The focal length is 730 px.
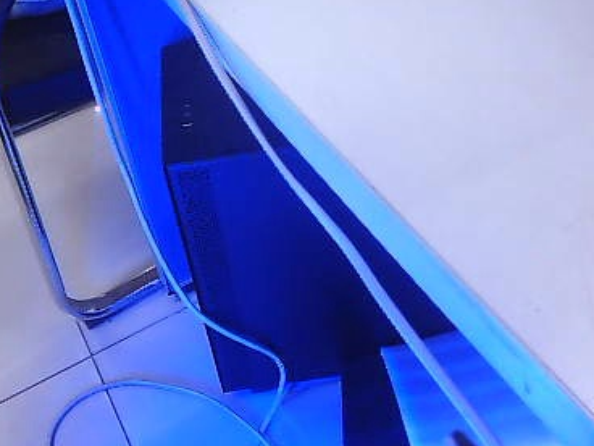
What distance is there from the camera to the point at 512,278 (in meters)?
0.257

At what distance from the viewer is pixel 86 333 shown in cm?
119.2

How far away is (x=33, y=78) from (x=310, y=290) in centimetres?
43.8

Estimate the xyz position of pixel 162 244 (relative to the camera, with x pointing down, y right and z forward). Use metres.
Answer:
(0.030, -0.183, 0.991)

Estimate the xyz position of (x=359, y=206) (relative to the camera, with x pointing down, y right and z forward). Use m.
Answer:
(-0.007, 0.025, 0.301)

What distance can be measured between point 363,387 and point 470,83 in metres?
0.677

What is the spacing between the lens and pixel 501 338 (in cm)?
24.6

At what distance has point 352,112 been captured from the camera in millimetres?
322

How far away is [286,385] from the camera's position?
108.6 centimetres

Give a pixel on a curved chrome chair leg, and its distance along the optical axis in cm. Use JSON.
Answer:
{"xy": [21, 183], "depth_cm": 94.0}

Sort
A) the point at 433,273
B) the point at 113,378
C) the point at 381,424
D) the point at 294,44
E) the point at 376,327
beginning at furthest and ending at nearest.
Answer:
1. the point at 113,378
2. the point at 376,327
3. the point at 381,424
4. the point at 294,44
5. the point at 433,273

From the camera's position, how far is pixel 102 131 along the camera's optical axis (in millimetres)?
1539

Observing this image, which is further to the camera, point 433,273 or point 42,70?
point 42,70

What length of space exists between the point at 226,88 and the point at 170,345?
0.857 meters

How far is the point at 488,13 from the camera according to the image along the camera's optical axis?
0.363m

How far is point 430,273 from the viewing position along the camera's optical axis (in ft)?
0.889

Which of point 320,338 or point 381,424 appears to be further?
point 320,338

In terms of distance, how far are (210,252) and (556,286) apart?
626 mm
